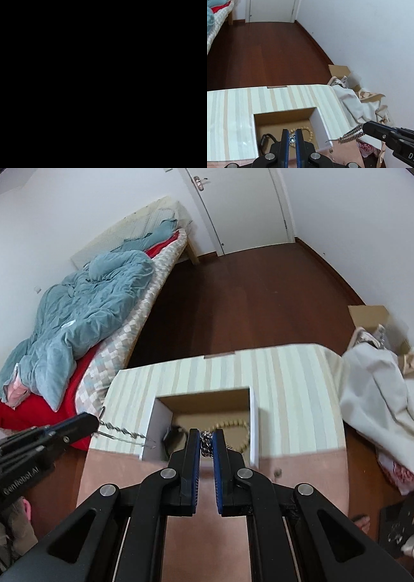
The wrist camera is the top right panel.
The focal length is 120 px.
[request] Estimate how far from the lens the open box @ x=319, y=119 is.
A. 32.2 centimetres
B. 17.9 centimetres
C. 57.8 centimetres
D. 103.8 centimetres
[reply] A
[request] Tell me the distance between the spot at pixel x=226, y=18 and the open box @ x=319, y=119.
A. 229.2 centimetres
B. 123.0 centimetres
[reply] A
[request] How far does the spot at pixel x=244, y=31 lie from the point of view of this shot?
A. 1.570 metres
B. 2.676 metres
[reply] A
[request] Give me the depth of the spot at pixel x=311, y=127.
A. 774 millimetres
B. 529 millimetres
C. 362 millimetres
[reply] C
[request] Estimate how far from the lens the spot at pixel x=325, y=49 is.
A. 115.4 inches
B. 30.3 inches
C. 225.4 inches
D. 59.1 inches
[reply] D
